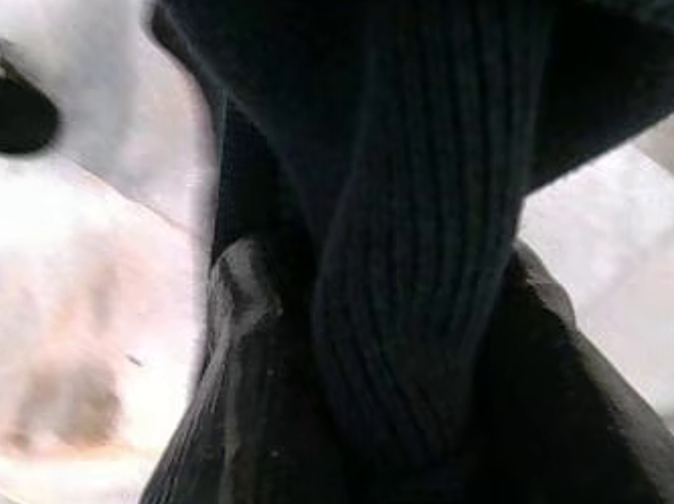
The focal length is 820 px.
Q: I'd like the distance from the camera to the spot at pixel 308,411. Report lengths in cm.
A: The spot at pixel 308,411 is at a depth of 6.1 centimetres.
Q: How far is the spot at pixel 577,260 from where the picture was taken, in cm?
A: Seen from the camera, the spot at pixel 577,260 lies at a depth of 81.3 centimetres.
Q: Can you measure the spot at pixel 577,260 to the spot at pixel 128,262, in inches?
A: Between the spot at pixel 577,260 and the spot at pixel 128,262, the distance is 17.0 inches.
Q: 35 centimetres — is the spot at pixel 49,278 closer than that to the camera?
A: no
